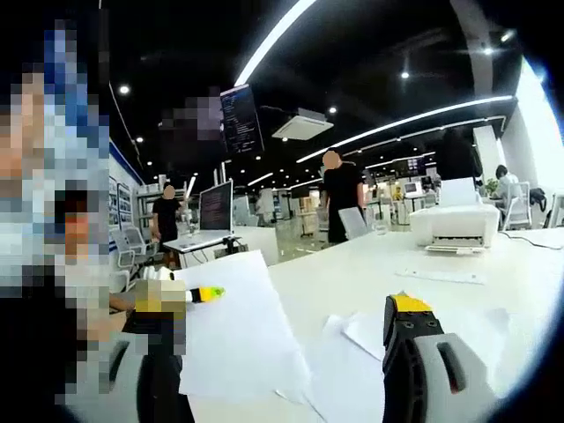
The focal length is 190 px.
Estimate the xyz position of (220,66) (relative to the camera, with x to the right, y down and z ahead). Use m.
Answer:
(-0.816, -1.946, 1.769)

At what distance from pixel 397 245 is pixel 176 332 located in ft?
2.936

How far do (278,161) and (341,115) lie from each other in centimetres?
259.4

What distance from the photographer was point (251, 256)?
1.270 ft

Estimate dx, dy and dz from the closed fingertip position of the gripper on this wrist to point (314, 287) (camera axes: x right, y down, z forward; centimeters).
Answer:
(7.8, 15.3, 36.1)

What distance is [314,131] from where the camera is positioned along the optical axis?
3505 mm

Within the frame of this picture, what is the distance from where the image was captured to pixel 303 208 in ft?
17.567

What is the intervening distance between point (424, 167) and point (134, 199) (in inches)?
243.84

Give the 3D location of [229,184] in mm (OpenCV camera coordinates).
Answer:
(-239, -132, 805)

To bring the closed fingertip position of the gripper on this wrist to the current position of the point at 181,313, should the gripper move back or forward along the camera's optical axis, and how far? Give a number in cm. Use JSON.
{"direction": "back", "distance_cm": 5.1}

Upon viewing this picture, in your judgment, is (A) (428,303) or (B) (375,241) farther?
(B) (375,241)

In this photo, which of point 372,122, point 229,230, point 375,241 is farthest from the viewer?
point 372,122

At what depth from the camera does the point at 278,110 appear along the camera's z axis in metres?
2.943

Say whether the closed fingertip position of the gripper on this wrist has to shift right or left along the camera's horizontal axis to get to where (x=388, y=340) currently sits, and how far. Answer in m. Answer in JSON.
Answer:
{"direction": "right", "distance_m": 0.042}

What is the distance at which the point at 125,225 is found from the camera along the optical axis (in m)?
2.663

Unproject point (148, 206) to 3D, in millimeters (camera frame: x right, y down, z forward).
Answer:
(-3835, -208, 4298)

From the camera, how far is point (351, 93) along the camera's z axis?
2.652 m

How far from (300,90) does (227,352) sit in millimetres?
3280

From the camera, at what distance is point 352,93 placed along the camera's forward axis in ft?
8.673

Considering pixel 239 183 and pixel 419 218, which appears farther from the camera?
pixel 239 183

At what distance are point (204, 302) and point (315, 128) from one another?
3.659 metres

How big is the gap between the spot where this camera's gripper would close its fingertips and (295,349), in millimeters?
206

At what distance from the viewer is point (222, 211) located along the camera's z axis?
32.62 inches

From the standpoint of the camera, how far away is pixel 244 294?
0.329m

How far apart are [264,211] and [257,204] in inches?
11.97

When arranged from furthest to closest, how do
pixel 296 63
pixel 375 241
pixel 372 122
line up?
pixel 372 122 > pixel 296 63 > pixel 375 241

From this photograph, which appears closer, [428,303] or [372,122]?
[428,303]
